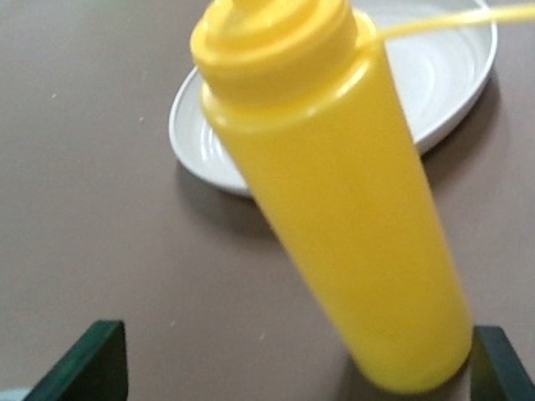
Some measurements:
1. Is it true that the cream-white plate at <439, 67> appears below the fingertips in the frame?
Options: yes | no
no
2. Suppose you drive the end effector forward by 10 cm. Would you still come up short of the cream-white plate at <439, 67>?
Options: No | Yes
Yes
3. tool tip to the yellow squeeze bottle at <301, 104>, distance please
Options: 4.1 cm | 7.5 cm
7.5 cm
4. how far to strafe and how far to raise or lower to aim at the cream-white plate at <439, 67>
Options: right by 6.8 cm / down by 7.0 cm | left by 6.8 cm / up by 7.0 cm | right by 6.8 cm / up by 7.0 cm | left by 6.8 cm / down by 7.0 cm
right by 6.8 cm / up by 7.0 cm
